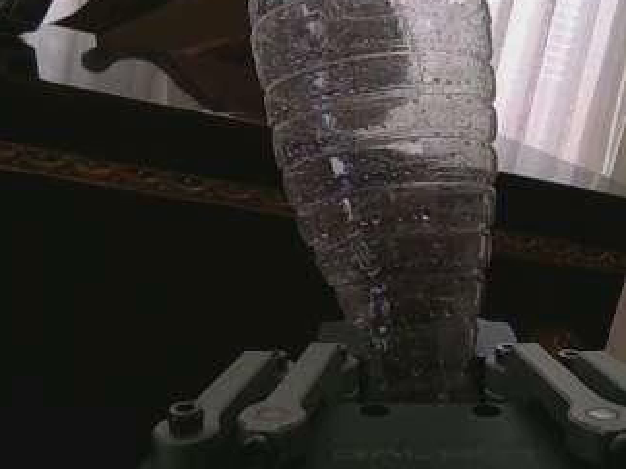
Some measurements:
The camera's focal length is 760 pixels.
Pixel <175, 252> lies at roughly 47.4 cm from the camera.
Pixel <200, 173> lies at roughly 45.9 cm from the camera.
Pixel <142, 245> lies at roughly 47.0 cm from the camera.
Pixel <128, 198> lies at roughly 46.0 cm from the camera.
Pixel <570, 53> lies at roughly 224.8 cm from the camera.
